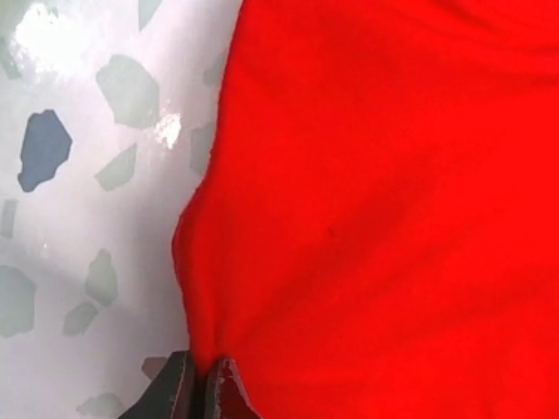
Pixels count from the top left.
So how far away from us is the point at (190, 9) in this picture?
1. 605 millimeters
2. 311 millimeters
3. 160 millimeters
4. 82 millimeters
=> 3
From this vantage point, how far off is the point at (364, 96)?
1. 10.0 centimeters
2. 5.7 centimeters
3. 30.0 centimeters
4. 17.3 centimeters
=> 4
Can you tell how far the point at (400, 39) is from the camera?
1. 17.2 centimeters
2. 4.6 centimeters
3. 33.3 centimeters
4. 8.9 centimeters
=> 1
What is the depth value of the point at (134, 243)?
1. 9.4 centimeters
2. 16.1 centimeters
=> 2
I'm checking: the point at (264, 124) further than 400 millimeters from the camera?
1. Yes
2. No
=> 2
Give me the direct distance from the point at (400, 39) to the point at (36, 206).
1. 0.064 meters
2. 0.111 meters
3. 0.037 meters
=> 2
